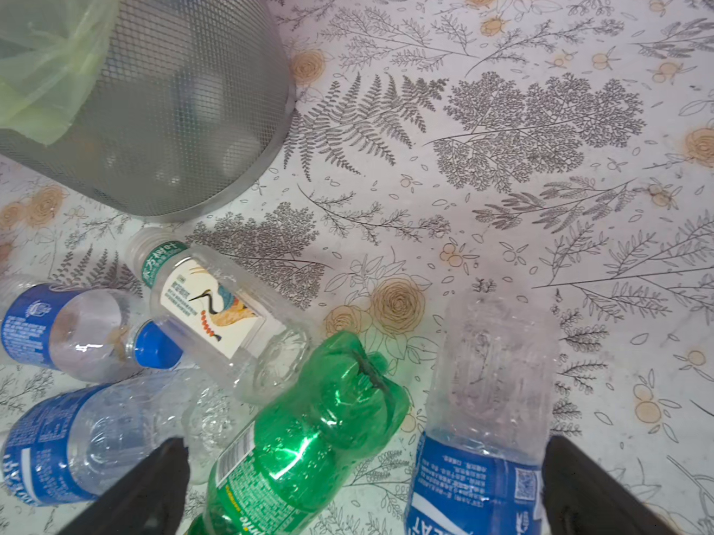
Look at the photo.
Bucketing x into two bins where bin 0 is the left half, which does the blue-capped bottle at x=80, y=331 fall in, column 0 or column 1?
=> column 0
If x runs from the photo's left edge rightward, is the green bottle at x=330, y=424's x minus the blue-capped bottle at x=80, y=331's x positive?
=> yes
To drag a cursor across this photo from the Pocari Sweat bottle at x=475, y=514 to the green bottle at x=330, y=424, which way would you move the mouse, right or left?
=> left
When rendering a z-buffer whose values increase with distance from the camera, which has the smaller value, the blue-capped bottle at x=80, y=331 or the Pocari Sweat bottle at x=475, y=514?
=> the Pocari Sweat bottle
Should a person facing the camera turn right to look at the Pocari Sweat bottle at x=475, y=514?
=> no
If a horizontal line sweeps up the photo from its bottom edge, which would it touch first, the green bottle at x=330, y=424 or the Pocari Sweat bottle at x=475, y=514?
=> the Pocari Sweat bottle
